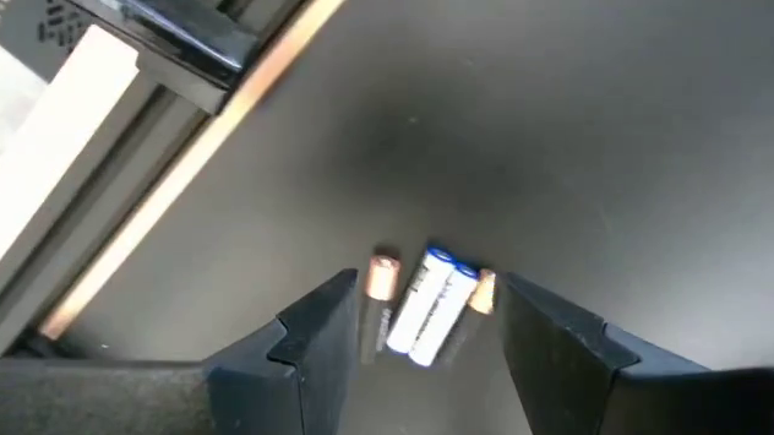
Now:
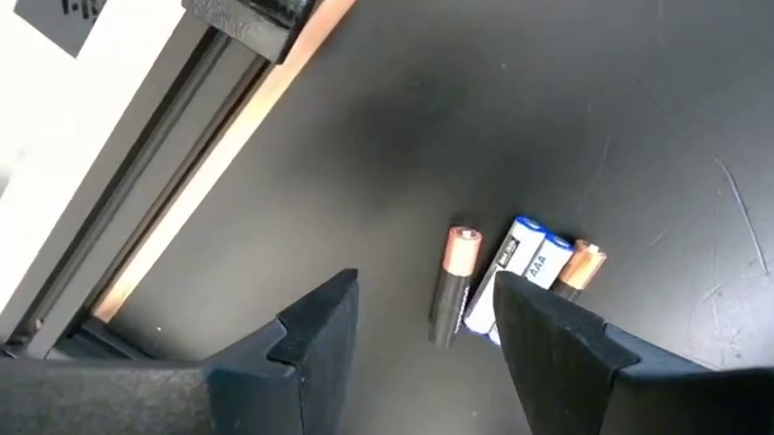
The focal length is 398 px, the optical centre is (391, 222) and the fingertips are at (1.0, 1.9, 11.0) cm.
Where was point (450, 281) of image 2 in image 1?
[372, 304]
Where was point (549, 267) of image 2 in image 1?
[457, 294]
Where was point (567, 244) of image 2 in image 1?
[473, 273]
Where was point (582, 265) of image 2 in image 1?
[486, 290]
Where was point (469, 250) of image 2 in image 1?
[389, 277]
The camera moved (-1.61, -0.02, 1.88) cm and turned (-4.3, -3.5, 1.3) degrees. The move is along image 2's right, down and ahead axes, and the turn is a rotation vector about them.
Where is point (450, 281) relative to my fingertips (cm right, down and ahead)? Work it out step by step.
Same point in image 1: (372, 304)
Lens distortion: small
Without the rotation = (372, 304) rotated by (4.3, 3.5, -1.3) degrees = (398, 273)
Parallax in x = 398 - 450 = -52 px
Pixels from centre = 398 - 391 = 7 px
Depth = (focal length * move right - pixels from centre * move ahead) / parallax = (398 * (-1.61) - 7 * 1.88) / (-52) = (-640.78 - 13.16) / (-52) = -653.94 / (-52) = 12.6 cm
Right of the camera = (x - centre x) * depth / focal length = (450 - 391) * 12.6 / 398 = 1.9 cm
Down from the camera = (y - centre y) * depth / focal length = (281 - 222) * 12.6 / 398 = 1.9 cm
From the fingertips = (right, down, depth) - fingertips = (1.9, 1.9, 12.6) - (1.0, 1.9, 11.0) = (0.9, 0.0, 1.6) cm
Between the fingers? no
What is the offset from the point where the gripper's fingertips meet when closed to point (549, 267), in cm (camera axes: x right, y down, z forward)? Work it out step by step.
Same point in image 1: (457, 294)
Lens distortion: small
Without the rotation = (457, 294) rotated by (4.3, 3.5, -1.3) degrees = (483, 262)
Parallax in x = 483 - 549 = -66 px
Pixels from centre = 483 - 391 = 92 px
Depth = (focal length * move right - pixels from centre * move ahead) / parallax = (398 * (-1.61) - 92 * 1.88) / (-66) = (-640.78 - 172.96) / (-66) = -813.74 / (-66) = 12.3 cm
Right of the camera = (x - centre x) * depth / focal length = (549 - 391) * 12.3 / 398 = 4.9 cm
Down from the camera = (y - centre y) * depth / focal length = (267 - 222) * 12.3 / 398 = 1.4 cm
From the fingertips = (right, down, depth) - fingertips = (4.9, 1.4, 12.3) - (1.0, 1.9, 11.0) = (3.9, -0.5, 1.3) cm
Between the fingers? maybe
